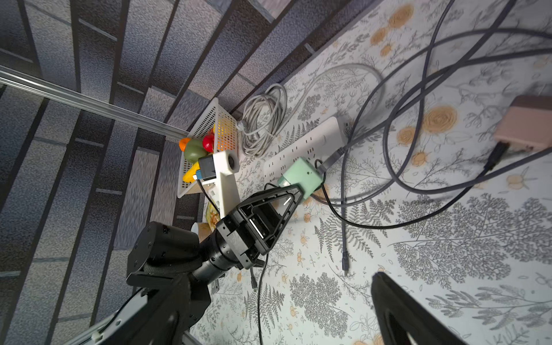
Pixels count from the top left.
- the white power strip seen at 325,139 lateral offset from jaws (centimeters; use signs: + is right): 8.8
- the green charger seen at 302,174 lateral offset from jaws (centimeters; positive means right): 2.7
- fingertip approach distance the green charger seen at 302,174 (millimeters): 147
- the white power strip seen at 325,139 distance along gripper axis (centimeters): 30.4
